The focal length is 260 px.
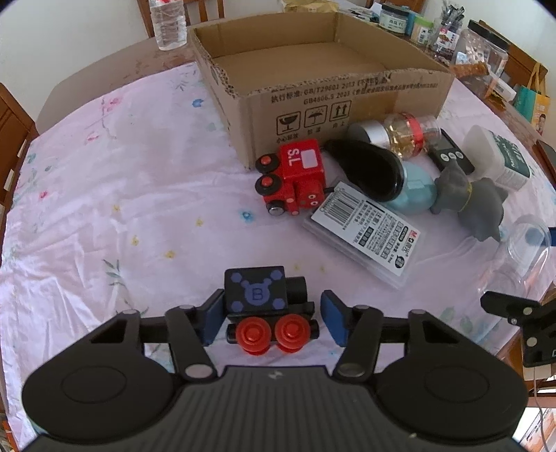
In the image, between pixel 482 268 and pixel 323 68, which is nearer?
pixel 482 268

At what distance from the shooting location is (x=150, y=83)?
29.8cm

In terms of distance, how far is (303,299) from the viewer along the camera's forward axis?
0.144 meters

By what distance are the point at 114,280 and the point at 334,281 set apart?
161mm

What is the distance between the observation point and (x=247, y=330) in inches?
5.06

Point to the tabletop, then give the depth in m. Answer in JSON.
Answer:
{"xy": [105, 208], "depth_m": 0.196}

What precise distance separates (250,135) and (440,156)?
7.61 inches

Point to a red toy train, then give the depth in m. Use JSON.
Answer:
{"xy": [293, 181], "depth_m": 0.176}

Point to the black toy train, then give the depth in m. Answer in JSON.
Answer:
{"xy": [268, 305], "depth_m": 0.134}

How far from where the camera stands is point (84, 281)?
0.537 feet

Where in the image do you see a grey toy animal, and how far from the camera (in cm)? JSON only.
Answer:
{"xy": [476, 204], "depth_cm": 16.3}

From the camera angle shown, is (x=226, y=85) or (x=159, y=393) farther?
(x=226, y=85)

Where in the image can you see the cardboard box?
[312, 80]

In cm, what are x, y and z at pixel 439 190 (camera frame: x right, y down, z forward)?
(13.5, -3.6, 18.0)

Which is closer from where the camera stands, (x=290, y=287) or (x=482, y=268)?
(x=290, y=287)

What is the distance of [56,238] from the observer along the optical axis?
18.2cm

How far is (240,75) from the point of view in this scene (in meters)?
0.281

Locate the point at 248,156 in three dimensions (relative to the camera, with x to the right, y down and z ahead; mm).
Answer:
(-21, -61, 198)

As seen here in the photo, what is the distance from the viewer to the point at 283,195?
172 millimetres

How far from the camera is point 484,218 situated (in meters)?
0.162

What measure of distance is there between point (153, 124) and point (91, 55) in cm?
110.2

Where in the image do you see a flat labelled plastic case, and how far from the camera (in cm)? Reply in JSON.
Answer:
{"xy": [368, 233], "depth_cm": 17.8}

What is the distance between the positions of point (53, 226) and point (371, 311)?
0.278 metres
